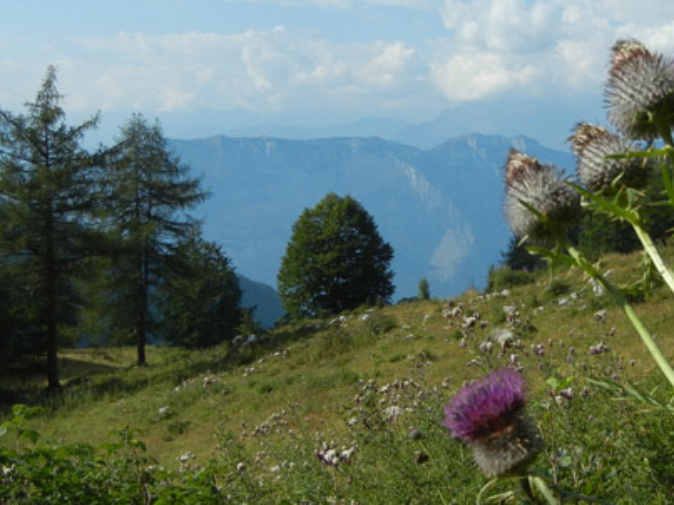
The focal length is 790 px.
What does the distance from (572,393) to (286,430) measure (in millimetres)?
4071

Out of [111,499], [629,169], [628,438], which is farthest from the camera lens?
[111,499]

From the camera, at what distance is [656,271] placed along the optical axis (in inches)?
63.9

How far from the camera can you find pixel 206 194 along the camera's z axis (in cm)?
3618

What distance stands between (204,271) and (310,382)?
29034mm

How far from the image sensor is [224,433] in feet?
17.9

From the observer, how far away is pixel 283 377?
779 inches

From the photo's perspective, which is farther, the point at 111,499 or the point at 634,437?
the point at 111,499

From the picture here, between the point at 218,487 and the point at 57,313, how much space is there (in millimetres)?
25287

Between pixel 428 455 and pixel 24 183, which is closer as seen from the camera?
pixel 428 455

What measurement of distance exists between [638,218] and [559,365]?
4845 mm

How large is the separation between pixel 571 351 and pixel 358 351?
16.3 meters

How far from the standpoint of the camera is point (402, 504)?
4.31m

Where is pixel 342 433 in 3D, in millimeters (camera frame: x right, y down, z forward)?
(65, 1775, 7779)

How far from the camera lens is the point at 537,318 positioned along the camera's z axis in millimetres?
16570

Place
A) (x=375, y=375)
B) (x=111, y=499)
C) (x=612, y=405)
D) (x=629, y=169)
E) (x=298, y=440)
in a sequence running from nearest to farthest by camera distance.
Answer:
(x=629, y=169)
(x=612, y=405)
(x=111, y=499)
(x=298, y=440)
(x=375, y=375)

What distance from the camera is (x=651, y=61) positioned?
6.81 ft

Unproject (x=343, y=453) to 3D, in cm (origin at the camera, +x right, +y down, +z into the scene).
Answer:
(4, 107, 421)

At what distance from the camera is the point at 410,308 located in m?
26.0

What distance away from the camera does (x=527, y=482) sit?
1.56 metres

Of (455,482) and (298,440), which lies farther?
(298,440)

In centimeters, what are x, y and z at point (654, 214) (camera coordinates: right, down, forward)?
(70, -8, 169)

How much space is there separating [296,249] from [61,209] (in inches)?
886
